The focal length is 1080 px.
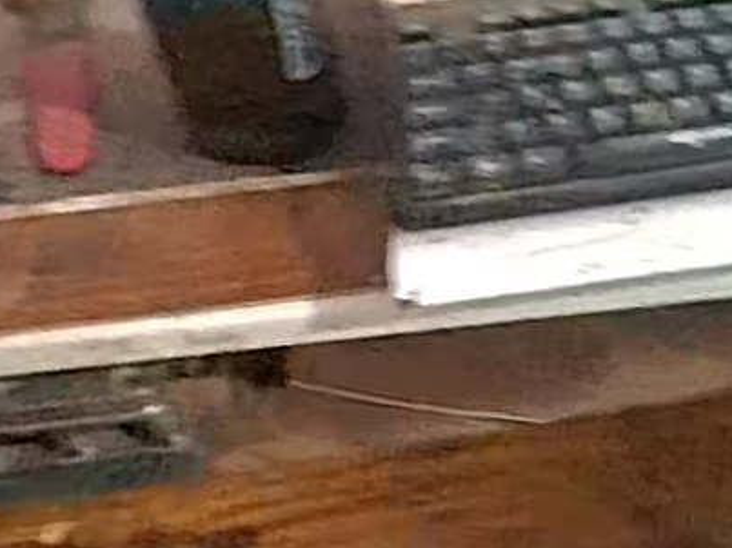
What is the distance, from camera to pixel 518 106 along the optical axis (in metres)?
0.479

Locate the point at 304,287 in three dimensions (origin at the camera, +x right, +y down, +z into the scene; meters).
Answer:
(-0.028, 0.006, 0.526)

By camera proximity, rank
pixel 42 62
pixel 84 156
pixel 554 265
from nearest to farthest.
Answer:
pixel 554 265 < pixel 84 156 < pixel 42 62

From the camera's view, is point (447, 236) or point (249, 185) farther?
point (249, 185)

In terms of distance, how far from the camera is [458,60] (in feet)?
1.654

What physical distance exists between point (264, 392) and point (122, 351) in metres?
0.139

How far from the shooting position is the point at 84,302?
0.542 metres

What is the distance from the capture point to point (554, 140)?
46.1cm

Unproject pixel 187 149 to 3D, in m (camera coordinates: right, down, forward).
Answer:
(-0.090, -0.065, 0.581)

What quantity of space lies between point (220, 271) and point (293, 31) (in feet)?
0.404

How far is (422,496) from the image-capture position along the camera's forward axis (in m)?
0.545

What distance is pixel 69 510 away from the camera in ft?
1.930

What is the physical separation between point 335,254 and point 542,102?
127 mm

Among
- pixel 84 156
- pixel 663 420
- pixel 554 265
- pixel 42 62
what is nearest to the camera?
pixel 554 265

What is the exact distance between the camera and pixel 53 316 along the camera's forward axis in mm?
541

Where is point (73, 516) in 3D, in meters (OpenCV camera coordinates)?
(-0.141, 0.119, 0.584)

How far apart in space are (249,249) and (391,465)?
0.427 feet

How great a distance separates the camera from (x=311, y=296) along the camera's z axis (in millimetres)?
520

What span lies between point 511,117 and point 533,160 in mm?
27

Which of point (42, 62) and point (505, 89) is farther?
point (42, 62)

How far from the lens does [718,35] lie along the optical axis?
0.479m

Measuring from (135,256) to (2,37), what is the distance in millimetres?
267
